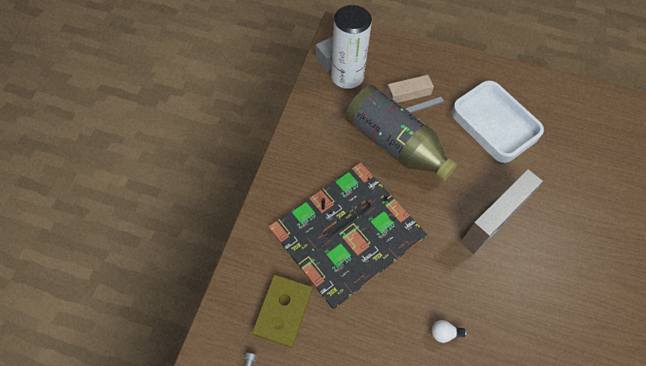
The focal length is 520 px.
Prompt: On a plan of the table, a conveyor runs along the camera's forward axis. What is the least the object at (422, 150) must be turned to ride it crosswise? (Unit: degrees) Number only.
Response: 43

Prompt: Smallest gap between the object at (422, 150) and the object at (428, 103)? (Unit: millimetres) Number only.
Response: 28

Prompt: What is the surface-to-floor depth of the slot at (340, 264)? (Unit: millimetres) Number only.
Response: 4

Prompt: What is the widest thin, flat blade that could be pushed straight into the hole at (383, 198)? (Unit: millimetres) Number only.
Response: 10

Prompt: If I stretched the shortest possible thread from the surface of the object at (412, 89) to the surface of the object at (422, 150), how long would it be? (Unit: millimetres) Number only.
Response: 20

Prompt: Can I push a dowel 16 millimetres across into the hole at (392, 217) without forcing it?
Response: no

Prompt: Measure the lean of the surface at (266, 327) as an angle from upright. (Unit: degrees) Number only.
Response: 90

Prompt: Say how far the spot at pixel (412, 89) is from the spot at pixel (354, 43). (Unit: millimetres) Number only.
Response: 130

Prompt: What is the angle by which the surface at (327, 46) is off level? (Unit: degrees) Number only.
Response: 0

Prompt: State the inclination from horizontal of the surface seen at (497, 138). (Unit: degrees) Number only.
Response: 0

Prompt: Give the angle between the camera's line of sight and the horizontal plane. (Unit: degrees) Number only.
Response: 63

